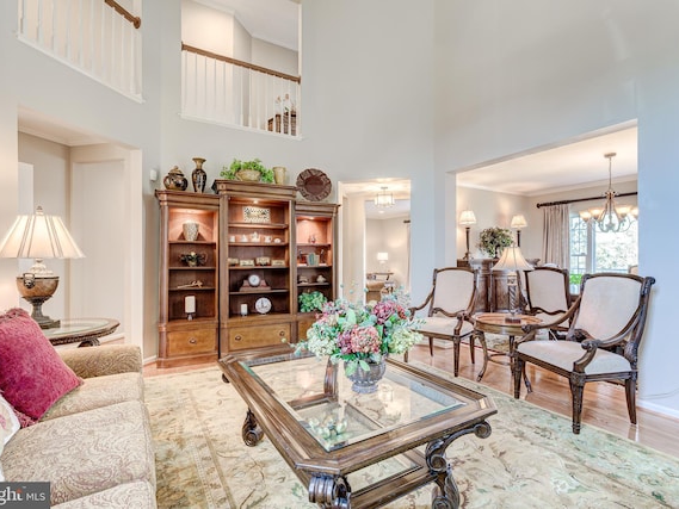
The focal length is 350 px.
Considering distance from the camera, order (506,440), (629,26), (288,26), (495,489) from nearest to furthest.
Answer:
(495,489) → (506,440) → (629,26) → (288,26)

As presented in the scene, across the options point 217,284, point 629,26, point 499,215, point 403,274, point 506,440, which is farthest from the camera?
point 403,274

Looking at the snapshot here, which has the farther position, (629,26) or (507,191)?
(507,191)

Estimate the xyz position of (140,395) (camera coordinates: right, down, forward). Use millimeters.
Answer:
(-1103, 782, 1961)

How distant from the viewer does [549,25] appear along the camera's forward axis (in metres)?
3.42

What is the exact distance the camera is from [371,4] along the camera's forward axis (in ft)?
16.1

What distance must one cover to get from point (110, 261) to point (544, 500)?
526 cm

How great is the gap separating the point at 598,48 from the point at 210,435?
14.4ft

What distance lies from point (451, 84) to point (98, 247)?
17.0ft

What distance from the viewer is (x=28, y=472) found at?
120 centimetres

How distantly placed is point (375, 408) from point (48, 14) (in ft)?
16.9

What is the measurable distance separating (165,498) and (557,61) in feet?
15.0

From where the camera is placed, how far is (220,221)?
408 cm

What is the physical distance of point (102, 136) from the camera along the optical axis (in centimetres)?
343

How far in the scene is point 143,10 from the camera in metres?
3.88

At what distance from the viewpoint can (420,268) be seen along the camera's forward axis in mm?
4753

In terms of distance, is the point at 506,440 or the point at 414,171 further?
the point at 414,171

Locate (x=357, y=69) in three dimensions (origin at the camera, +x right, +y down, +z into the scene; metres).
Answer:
(0.26, -2.63, 4.93)

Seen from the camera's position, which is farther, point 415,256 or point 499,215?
point 499,215

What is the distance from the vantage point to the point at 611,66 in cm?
289

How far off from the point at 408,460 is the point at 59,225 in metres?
2.72

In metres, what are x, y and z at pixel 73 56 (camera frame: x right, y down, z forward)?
(-2.80, -2.09, 3.75)

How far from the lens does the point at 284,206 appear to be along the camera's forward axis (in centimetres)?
471
